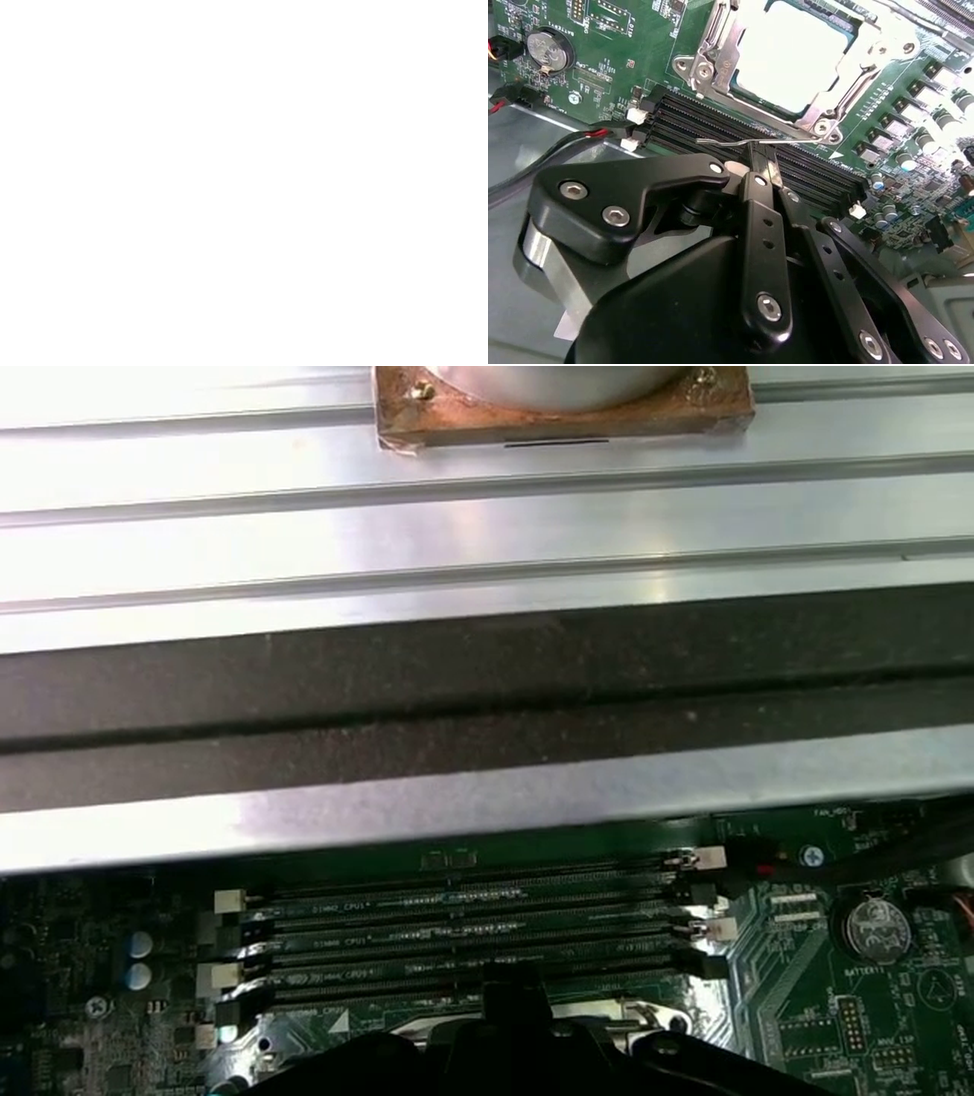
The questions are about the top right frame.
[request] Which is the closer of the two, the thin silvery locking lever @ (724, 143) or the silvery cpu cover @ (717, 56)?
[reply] silvery cpu cover
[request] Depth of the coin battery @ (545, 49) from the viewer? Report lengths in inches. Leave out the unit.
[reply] 6.0
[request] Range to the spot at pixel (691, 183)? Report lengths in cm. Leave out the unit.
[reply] 10.2
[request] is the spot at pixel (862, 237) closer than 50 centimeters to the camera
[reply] yes
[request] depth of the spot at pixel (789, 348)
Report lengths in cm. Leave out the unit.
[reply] 6.5
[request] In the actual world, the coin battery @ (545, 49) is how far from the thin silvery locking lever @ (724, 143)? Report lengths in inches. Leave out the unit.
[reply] 4.1
